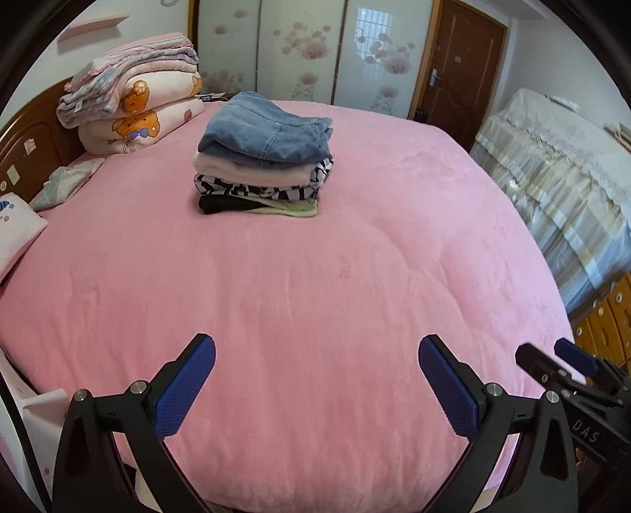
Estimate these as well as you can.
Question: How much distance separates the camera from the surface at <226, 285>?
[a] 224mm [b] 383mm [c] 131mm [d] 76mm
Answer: [b] 383mm

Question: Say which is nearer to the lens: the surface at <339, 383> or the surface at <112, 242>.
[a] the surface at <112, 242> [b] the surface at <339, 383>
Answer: [b] the surface at <339, 383>

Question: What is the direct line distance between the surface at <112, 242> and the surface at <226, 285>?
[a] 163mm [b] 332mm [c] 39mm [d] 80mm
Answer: [b] 332mm

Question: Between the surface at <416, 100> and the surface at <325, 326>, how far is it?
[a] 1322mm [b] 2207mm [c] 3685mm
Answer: [b] 2207mm

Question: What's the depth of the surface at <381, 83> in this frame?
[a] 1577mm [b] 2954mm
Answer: [a] 1577mm

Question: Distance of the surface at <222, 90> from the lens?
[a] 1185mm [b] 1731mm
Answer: [b] 1731mm

